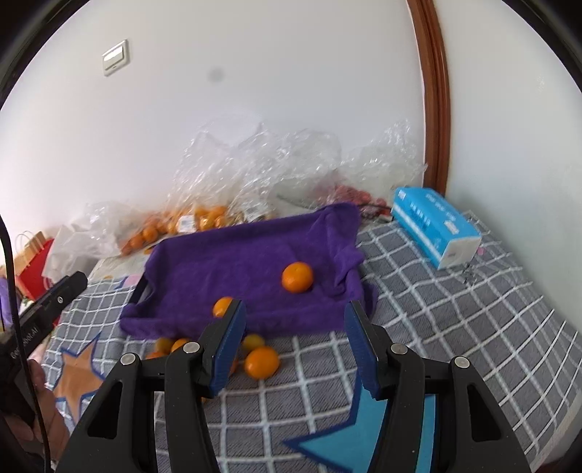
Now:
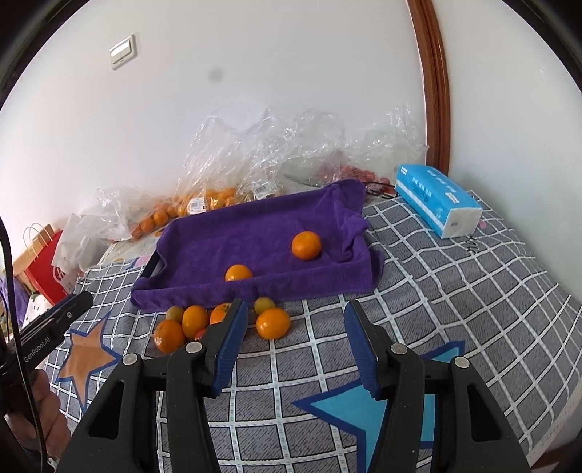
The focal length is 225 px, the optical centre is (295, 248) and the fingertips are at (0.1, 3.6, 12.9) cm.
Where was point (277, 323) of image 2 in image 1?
[265, 364]
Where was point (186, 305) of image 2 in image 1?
[174, 337]
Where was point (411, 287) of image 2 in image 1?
[404, 327]
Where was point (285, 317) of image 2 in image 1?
[274, 356]
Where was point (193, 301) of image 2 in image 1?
[182, 334]
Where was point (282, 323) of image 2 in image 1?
[271, 364]
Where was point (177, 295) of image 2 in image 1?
[165, 327]
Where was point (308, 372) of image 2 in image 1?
[297, 412]
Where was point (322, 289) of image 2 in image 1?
[313, 327]
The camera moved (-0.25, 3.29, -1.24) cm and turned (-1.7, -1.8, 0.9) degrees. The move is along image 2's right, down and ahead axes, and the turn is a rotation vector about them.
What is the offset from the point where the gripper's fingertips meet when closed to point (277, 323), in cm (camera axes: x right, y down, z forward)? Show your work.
Same point in image 1: (265, 364)
Lens distortion: too large to triangulate
Depth by eye ≈ 21.3 cm
Right of the camera ≈ -1.8 cm
Down from the camera ≈ 7.5 cm
From the fingertips = (right, down, depth) - fingertips = (-1.8, 7.5, 21.3) - (0.1, 3.6, 12.9) = (-1.9, 3.9, 8.4) cm
Would closing now pinch that exact spot? no
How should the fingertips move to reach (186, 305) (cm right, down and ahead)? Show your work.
Same point in image 1: (174, 337)
Lens distortion: too large to triangulate
Depth by eye ≈ 25.4 cm
Right of the camera ≈ -13.8 cm
Down from the camera ≈ 7.3 cm
From the fingertips = (right, down, depth) - fingertips = (-13.8, 7.3, 25.4) - (0.1, 3.6, 12.9) = (-13.9, 3.7, 12.5) cm
Would closing now pinch that exact spot? no
